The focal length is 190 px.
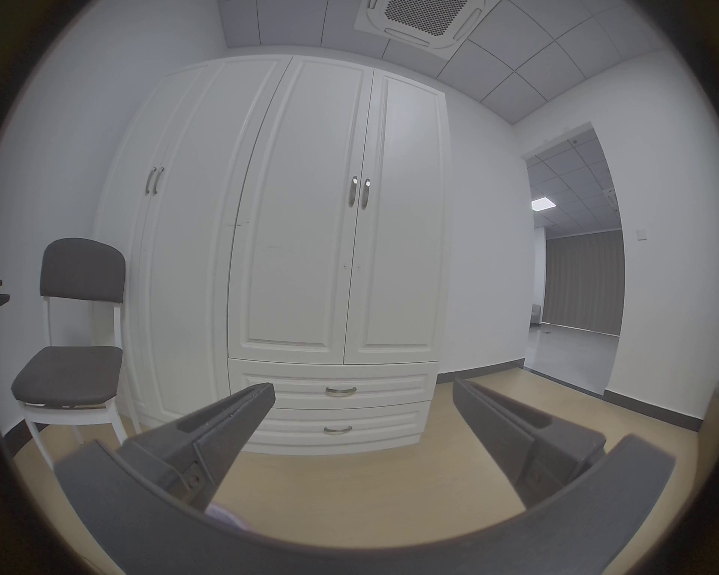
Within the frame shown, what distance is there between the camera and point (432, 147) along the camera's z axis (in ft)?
2.280

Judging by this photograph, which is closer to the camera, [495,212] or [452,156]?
[452,156]

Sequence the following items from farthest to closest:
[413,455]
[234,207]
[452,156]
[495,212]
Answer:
[495,212] > [452,156] > [413,455] > [234,207]

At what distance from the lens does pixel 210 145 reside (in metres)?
0.495

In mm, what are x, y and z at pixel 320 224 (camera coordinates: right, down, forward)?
(-127, -208, 610)

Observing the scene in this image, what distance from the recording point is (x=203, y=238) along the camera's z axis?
1.701 feet

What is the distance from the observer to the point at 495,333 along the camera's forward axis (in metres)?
1.535

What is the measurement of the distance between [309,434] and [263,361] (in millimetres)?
348

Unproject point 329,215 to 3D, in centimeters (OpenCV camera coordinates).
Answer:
(-10.0, -23.9, 61.5)

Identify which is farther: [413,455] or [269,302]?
[413,455]

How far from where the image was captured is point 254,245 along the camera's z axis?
563mm

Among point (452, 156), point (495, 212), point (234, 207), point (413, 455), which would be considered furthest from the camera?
point (495, 212)

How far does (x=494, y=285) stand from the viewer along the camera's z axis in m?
1.496

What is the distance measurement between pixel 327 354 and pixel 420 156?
843 mm

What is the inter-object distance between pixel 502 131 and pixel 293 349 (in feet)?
9.517

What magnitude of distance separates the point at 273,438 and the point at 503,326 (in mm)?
1968

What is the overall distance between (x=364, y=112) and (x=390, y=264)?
2.096ft

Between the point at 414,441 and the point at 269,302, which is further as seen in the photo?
the point at 414,441

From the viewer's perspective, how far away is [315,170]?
0.595 meters

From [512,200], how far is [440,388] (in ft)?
6.242

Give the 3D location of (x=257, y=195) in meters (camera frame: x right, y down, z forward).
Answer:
(-0.337, -0.303, 0.555)

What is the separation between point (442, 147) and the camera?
0.706 meters

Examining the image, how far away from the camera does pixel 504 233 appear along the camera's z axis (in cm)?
151.4
